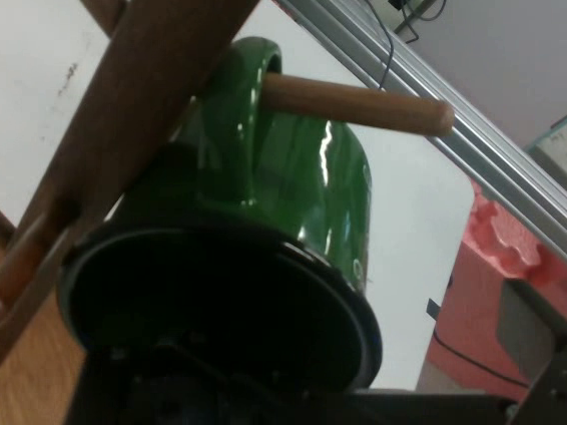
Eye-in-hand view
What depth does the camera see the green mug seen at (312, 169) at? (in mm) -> Along the camera's viewing axis, the green mug seen at (312, 169) is 169 mm out.
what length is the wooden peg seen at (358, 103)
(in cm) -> The real-world length of the wooden peg seen at (358, 103) comes to approximately 4.7 cm.
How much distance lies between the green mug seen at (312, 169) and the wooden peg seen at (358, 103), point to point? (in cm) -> The direct distance between the green mug seen at (312, 169) and the wooden peg seen at (358, 103) works out to 2.7 cm.
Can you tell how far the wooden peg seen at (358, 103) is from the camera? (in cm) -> The distance from the camera to the wooden peg seen at (358, 103) is 15.0 cm.
